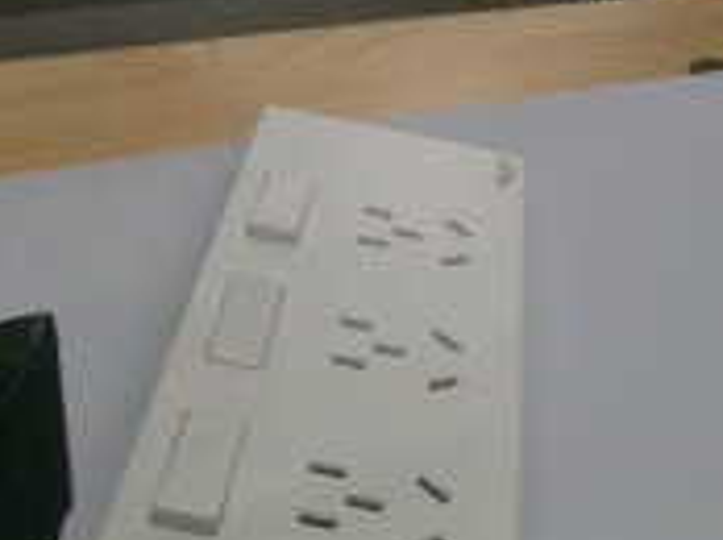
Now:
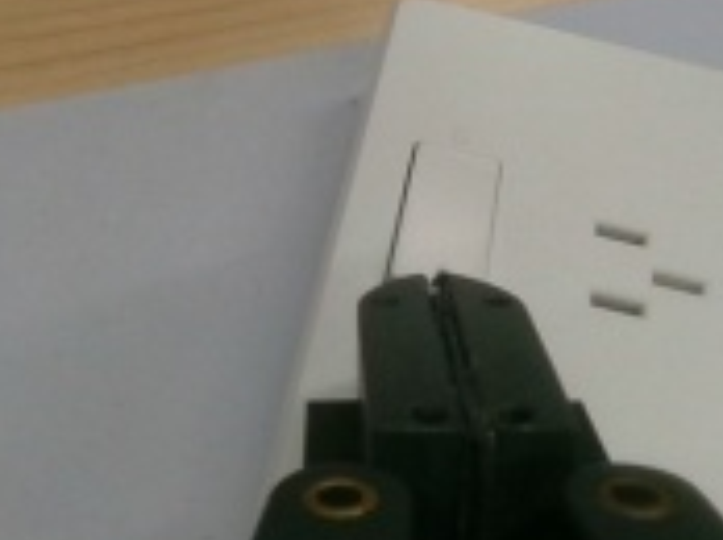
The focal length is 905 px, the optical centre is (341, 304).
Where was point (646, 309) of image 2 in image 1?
[387, 244]
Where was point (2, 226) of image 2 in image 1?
[39, 229]
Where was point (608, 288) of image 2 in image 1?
[368, 235]
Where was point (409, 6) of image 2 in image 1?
[269, 110]
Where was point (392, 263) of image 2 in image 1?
[252, 222]
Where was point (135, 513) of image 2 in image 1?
[115, 359]
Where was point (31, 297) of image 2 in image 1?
[56, 262]
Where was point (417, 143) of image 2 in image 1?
[270, 171]
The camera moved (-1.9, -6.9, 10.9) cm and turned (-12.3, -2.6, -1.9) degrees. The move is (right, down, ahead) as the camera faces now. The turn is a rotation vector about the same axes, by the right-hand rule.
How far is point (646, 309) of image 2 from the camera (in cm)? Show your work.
Same point in image 1: (387, 244)
Lens distortion: small
Corrected for the turn = (387, 244) rotated by (12.3, 2.6, 1.9) degrees = (436, 45)
Shift in y = 45 - 309 = -264 px
Pixels from centre = 45 - 304 = -259 px
Depth = (focal length * move down - pixels from centre * move ahead) / shift = (905 * (-6.9) - (-259) * 10.9) / (-264) = (-6244.5 - (-2823.1)) / (-264) = -3421.4 / (-264) = 13.0 cm
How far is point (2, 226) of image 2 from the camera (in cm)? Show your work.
Same point in image 1: (39, 229)
Lens distortion: small
Corrected for the turn = (39, 229) rotated by (12.3, 2.6, 1.9) degrees = (78, 19)
Shift in y = 19 - 226 = -207 px
Pixels from centre = 19 - 304 = -285 px
Depth = (focal length * move down - pixels from centre * move ahead) / shift = (905 * (-6.9) - (-285) * 10.9) / (-207) = (-6244.5 - (-3106.5)) / (-207) = -3138 / (-207) = 15.2 cm
